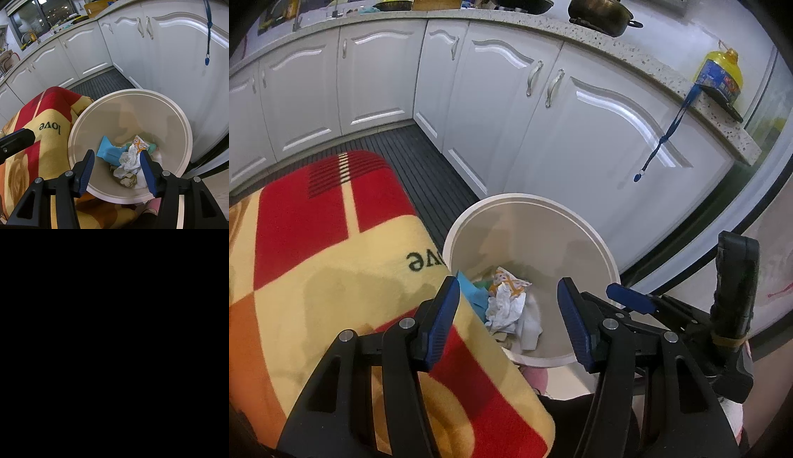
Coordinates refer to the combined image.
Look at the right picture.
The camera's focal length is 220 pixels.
Q1. the dark ribbed mat seen at (426, 169) or the white block seen at (530, 325) nearer to camera
A1. Closer: the white block

Q2. the point at (480, 269) or the blue lanyard seen at (662, 141) nearer to camera
A2. Closer: the blue lanyard seen at (662, 141)

Q3. the point at (480, 197) or the round white trash bin seen at (532, 199) nearer to camera
A3. Closer: the round white trash bin seen at (532, 199)

